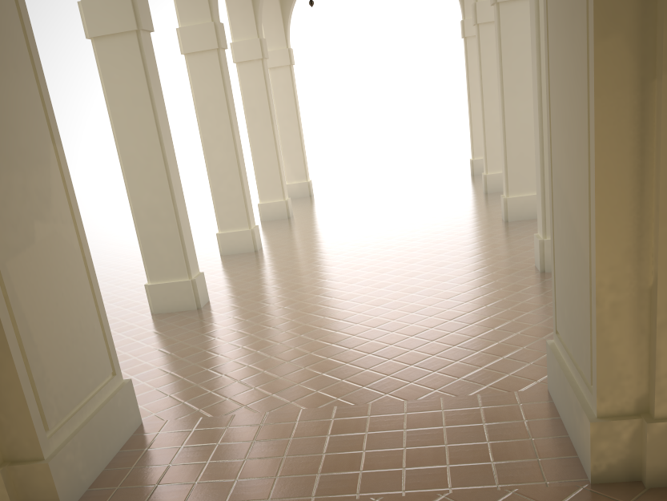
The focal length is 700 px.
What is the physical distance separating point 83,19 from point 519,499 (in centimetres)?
787

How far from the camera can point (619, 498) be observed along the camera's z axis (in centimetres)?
396

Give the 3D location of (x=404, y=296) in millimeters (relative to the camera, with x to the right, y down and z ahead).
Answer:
(909, 583, 8966)

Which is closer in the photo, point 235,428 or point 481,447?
point 481,447

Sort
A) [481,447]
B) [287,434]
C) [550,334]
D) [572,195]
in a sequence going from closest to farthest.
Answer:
[572,195] < [481,447] < [287,434] < [550,334]

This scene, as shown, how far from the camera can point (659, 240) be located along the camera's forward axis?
3780mm

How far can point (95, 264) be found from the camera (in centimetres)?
1456

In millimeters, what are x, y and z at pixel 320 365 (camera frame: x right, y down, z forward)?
(-127, 1137, 6870)

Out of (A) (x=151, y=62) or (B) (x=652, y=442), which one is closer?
(B) (x=652, y=442)

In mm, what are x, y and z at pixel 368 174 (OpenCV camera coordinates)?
(1210, -2557, 24839)

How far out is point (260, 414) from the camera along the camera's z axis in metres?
5.90

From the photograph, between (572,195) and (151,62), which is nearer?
(572,195)

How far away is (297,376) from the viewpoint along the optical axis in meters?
6.67

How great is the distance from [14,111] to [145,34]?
467 centimetres

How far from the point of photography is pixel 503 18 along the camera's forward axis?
40.3 ft

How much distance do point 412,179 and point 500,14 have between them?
945 cm

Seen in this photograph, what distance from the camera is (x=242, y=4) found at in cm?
1632

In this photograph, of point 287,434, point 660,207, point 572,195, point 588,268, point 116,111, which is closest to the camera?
point 660,207

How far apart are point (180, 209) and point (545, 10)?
5947 millimetres

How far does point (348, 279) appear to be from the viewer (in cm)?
1027

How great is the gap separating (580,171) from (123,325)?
6.97m

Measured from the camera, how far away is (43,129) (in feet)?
17.5

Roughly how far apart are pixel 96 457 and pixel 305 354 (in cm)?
263
